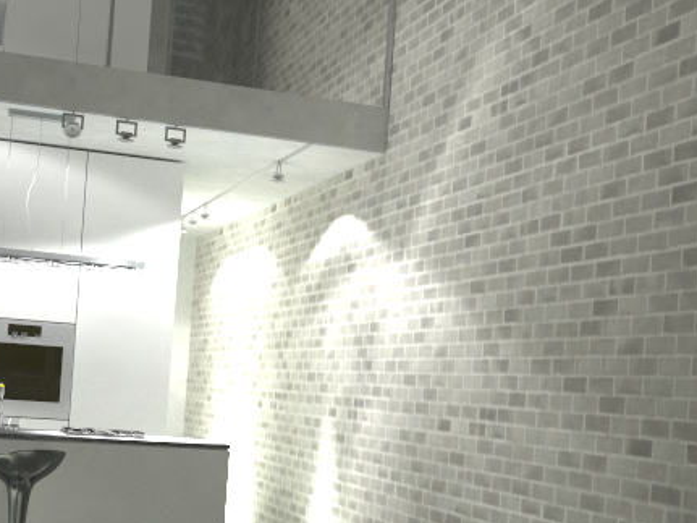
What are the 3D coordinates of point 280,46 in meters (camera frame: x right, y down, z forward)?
(-0.60, -1.94, 13.36)

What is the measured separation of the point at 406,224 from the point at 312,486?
2621 millimetres

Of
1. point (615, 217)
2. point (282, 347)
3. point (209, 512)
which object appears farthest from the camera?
point (282, 347)

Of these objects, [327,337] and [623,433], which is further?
[327,337]

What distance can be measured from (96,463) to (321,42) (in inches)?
177

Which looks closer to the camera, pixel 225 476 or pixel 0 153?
pixel 225 476

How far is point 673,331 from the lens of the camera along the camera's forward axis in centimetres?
572

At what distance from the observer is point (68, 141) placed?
1057 cm

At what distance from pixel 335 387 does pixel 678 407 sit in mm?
5131

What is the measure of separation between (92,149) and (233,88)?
170 centimetres

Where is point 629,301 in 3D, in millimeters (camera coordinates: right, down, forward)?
(1214, 171, 6125)

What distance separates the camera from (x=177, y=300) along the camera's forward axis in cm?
1665

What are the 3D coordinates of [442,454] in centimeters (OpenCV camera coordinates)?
(54, 111, 821)

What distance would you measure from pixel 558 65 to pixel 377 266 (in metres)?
2.97

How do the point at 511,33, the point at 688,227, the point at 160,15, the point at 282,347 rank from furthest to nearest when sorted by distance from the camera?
the point at 160,15 → the point at 282,347 → the point at 511,33 → the point at 688,227

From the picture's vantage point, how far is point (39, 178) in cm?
1070

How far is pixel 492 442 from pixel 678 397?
6.52ft

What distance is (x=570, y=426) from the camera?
6579 mm

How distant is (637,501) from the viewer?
5857mm

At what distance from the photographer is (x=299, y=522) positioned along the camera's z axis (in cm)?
1117

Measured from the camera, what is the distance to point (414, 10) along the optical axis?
31.3ft

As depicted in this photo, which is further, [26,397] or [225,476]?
[26,397]

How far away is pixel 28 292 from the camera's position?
10.6 metres
